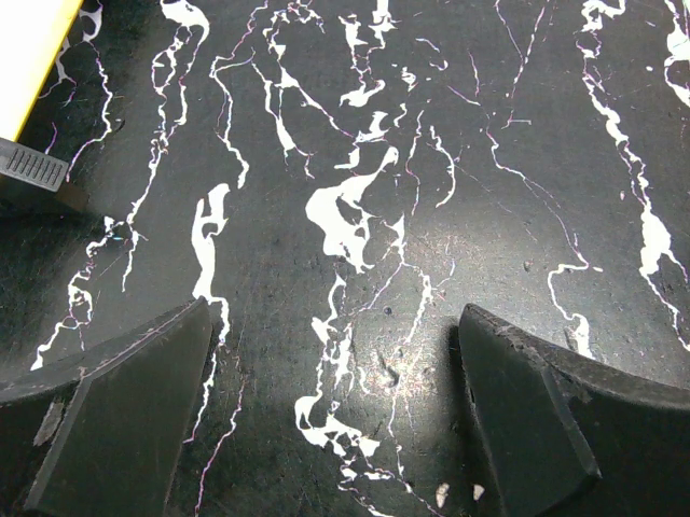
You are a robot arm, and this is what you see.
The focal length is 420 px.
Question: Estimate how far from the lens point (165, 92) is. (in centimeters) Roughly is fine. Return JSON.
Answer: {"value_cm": 19}

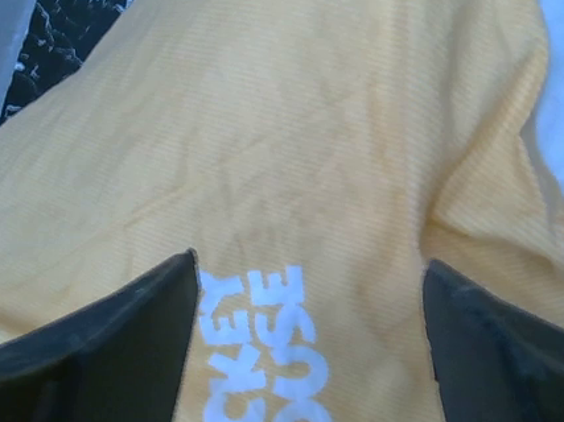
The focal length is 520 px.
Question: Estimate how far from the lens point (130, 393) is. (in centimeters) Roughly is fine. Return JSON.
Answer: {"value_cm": 10}

